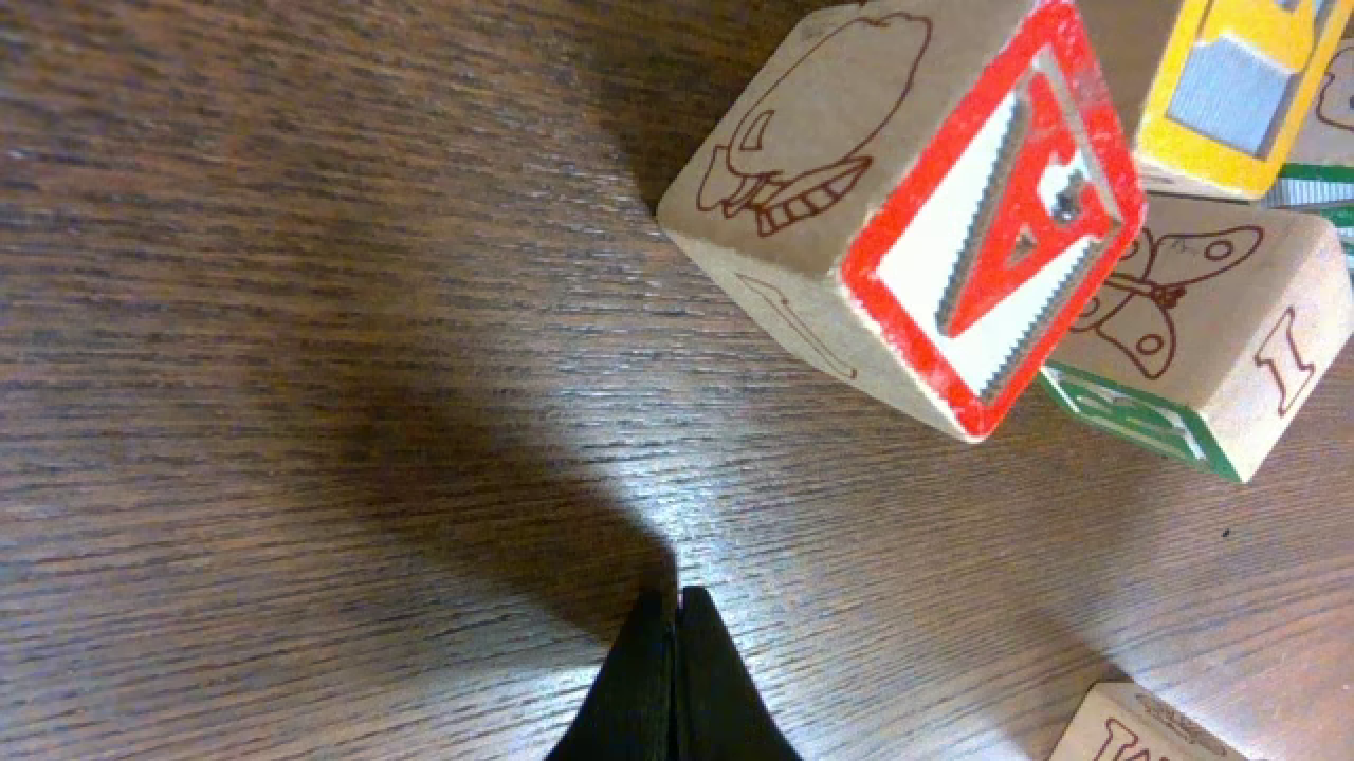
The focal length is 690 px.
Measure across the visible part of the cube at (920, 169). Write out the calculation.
True size ≈ 4.0 cm
Edges: (774, 56), (1088, 299)
Size in pixels = sqrt((1088 - 774)^2 + (299 - 56)^2) = 397 px
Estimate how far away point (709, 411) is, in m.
0.090
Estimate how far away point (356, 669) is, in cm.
7.8
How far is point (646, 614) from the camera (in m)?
0.085
